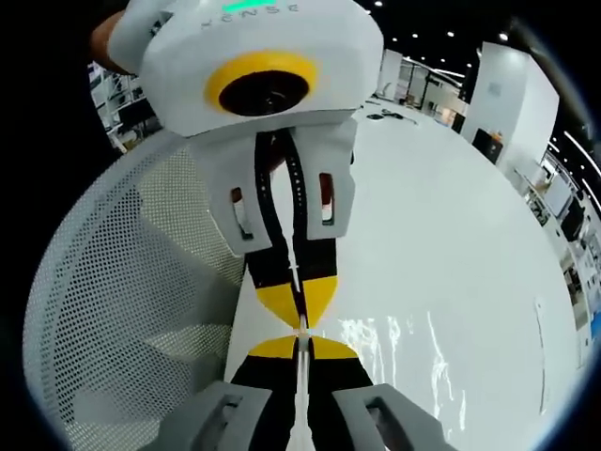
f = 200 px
Depth-wise, the bag at (413,362) or the table at (451,216): which comes first?
(1) the bag (2) the table
Answer:
(1)
Is the surface at (245,349) less than 20 centimeters out from the lens?
(1) No (2) Yes
Answer:
(2)
Say the depth of the surface at (417,248).
(1) 2 centimeters (2) 11 centimeters (3) 5 centimeters (4) 25 centimeters
Answer:
(4)
distance from camera to the surface at (431,264)?
(1) 23 centimeters (2) 14 centimeters
Answer:
(1)
